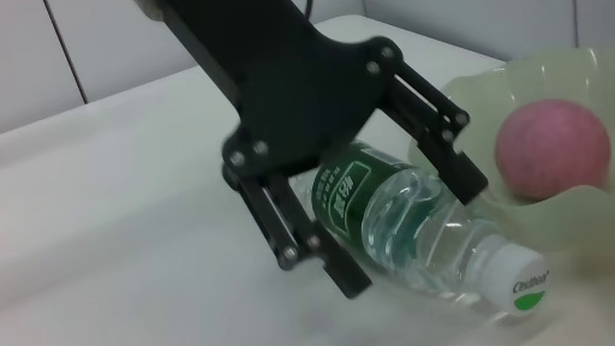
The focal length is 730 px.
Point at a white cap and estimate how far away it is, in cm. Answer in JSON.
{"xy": [514, 279], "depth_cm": 33.8}
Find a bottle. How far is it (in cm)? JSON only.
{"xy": [383, 204], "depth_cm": 39.3}
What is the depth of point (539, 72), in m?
0.516
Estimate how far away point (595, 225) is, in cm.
37.1
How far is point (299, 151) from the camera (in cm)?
28.8
